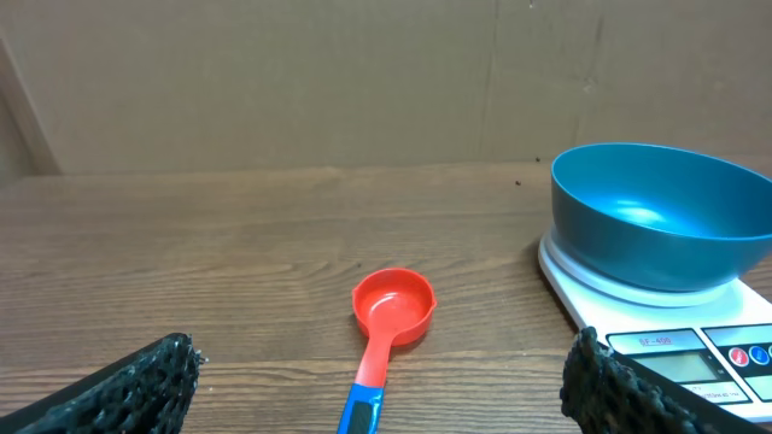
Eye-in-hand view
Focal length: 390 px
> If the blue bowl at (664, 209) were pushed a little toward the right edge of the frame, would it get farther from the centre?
Yes
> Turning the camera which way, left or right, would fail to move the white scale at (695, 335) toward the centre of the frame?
Left
